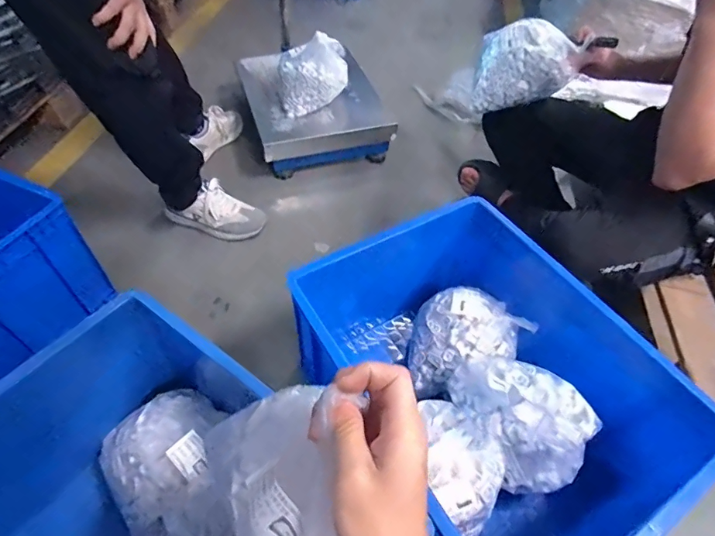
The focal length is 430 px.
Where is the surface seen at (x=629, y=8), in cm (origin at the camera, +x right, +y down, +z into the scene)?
(88.9, -85.0, 141.3)

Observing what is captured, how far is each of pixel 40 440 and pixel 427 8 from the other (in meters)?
2.289

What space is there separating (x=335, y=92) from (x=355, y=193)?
0.286 metres

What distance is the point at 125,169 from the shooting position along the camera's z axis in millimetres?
1218

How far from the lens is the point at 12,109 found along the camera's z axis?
110.1 centimetres

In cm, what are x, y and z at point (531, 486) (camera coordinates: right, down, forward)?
(27.8, 34.7, 68.9)

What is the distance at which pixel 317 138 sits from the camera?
121.7cm

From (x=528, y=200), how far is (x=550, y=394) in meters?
0.629

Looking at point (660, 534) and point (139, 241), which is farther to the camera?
point (139, 241)

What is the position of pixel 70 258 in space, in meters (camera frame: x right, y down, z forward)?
(-0.540, -0.018, 0.812)

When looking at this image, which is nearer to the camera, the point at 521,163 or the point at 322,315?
the point at 322,315

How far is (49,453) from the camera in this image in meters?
0.727

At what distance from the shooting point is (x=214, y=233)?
3.519 ft

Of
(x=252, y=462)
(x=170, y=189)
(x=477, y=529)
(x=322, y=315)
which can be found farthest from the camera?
(x=170, y=189)

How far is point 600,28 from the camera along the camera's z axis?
4.849 feet

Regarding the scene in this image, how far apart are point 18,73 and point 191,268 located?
0.664m

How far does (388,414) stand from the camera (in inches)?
10.50

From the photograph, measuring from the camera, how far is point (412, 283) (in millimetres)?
882

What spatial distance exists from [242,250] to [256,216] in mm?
92

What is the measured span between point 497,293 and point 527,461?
0.332m

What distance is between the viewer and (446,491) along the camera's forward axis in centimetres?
62.5

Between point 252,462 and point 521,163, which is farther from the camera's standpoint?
point 521,163

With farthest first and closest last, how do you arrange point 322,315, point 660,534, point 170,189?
point 170,189 → point 322,315 → point 660,534
